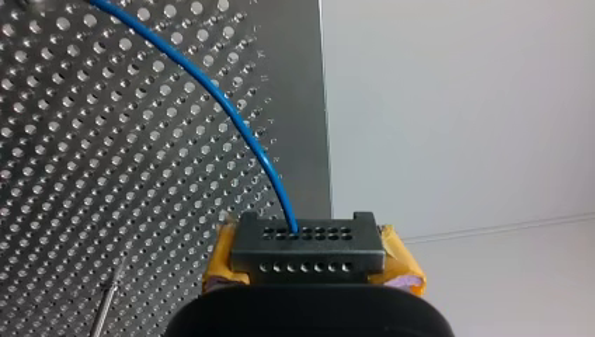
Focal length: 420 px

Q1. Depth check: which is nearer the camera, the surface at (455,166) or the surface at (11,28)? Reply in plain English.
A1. Should be the surface at (11,28).

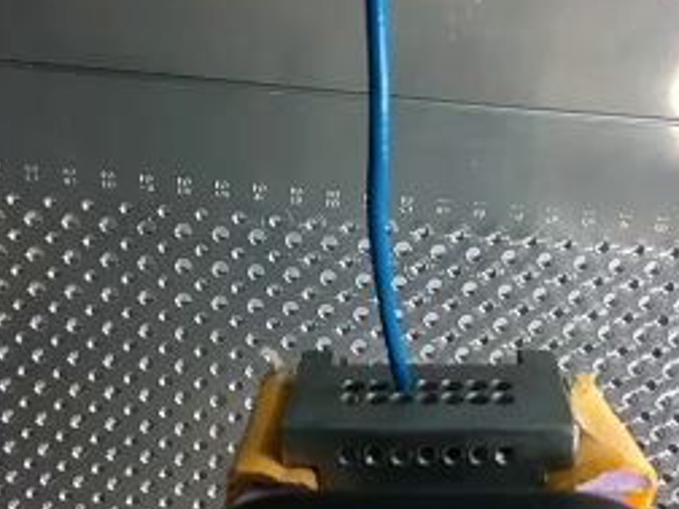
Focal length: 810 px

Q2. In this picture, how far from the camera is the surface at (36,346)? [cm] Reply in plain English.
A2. It's about 47.8 cm away.

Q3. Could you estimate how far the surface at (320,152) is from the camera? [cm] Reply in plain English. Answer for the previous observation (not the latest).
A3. That's 39.8 cm.

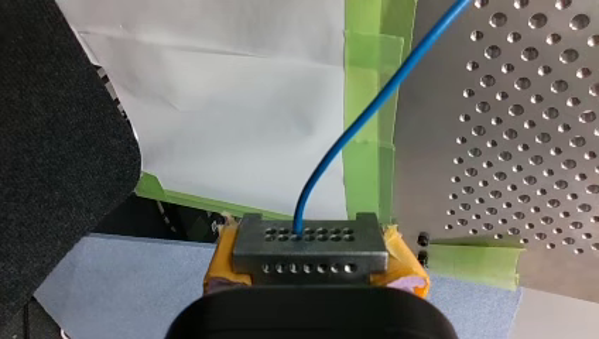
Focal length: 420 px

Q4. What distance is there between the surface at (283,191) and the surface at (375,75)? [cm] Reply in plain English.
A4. Estimated: 17.6 cm.

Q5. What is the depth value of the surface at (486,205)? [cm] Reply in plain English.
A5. Looks like 34.1 cm.

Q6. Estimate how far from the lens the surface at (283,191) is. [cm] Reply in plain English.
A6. Estimated at 43.2 cm.

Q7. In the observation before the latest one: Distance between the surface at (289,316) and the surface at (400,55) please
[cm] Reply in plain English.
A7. Around 15.5 cm.

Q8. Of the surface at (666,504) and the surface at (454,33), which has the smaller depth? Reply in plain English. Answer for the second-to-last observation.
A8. Going with the surface at (454,33).

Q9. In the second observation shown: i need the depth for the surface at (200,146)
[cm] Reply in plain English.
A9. That's 44.0 cm.

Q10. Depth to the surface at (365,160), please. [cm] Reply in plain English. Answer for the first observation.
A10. The camera is 114.5 cm from the surface at (365,160).

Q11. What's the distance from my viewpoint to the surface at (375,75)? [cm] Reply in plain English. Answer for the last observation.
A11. Approximately 29.3 cm.

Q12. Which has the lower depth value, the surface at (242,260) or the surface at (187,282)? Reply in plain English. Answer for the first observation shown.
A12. The surface at (242,260) is the nearer one.

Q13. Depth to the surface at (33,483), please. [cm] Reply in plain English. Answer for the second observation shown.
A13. I'd say 50.2 cm.

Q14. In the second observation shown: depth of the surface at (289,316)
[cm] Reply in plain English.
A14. 46.1 cm, roughly.

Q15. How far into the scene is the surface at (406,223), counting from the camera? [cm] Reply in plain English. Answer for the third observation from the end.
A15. It's about 131.6 cm away.

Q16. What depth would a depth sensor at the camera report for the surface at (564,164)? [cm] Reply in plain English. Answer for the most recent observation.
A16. Looks like 29.3 cm.

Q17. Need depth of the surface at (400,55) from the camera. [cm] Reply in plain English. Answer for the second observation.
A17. 41.9 cm, roughly.

